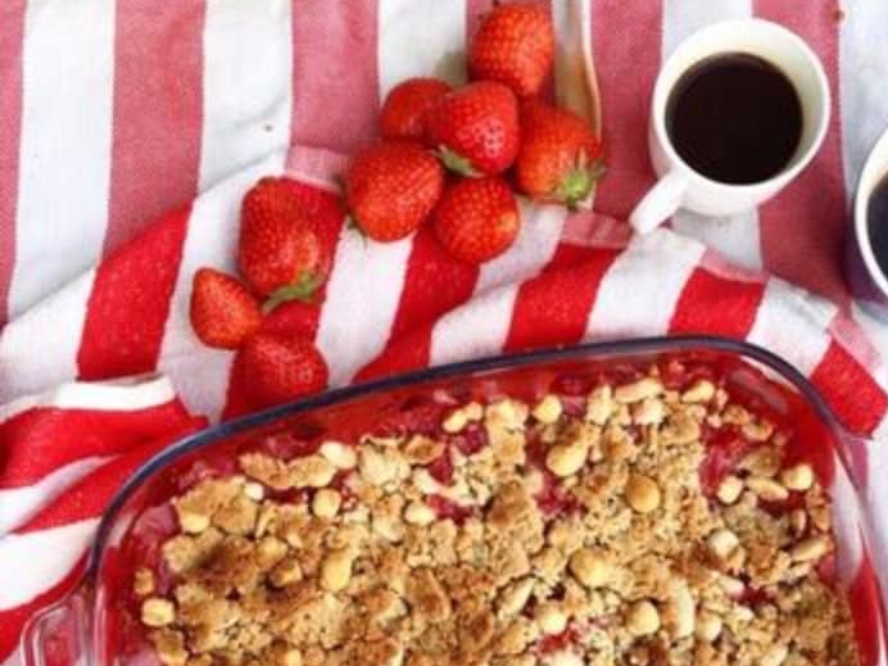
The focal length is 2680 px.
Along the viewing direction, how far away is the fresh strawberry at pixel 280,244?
About 38.8 in.
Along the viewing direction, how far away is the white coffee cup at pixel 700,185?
About 38.3 in.
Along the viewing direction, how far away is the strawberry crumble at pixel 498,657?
About 37.3 in.
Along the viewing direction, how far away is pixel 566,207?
About 39.7 in.
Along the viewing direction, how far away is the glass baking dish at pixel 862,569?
About 38.1 in.
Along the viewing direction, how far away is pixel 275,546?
About 37.3 in.
